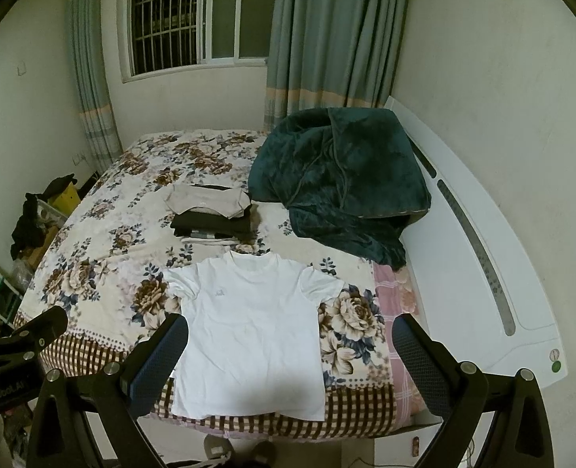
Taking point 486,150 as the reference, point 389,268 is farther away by 32.4 cm.
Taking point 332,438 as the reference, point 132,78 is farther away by 93.4 cm.
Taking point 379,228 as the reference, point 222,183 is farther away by 18.5 cm.
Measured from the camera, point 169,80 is 148.4 cm away.
